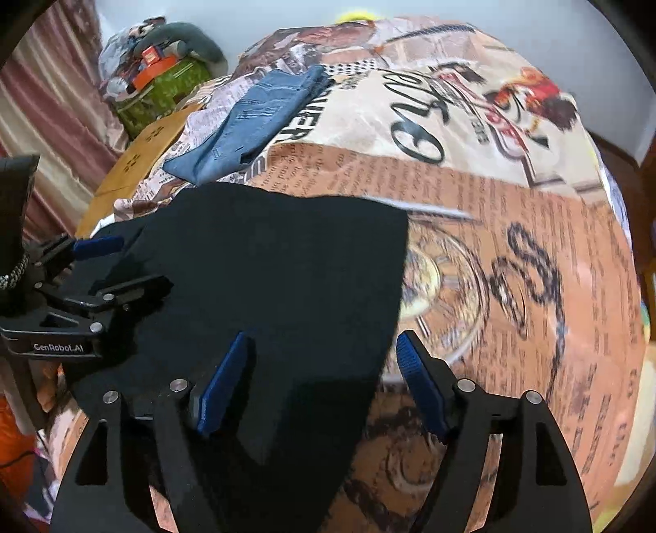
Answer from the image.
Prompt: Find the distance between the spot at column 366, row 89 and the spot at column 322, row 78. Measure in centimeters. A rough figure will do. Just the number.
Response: 18

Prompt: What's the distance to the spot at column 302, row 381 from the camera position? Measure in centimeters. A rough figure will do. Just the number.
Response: 11

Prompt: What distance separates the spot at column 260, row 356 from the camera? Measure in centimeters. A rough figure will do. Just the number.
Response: 12

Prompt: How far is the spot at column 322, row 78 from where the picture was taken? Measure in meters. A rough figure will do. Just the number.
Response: 0.36

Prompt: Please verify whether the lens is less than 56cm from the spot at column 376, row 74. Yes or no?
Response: Yes.

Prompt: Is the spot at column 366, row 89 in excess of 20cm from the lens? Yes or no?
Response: Yes.

